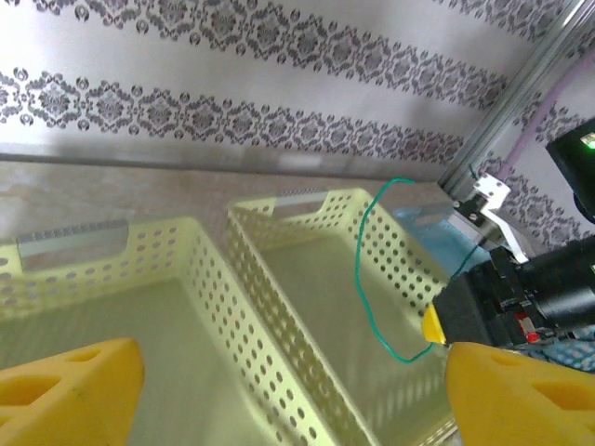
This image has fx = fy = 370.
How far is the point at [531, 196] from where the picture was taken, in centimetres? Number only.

69.6

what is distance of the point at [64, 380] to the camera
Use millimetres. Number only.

69

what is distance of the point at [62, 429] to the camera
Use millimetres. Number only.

64

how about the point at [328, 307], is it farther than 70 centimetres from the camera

No

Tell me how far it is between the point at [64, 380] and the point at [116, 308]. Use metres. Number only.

0.300

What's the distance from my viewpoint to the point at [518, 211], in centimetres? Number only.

71.7

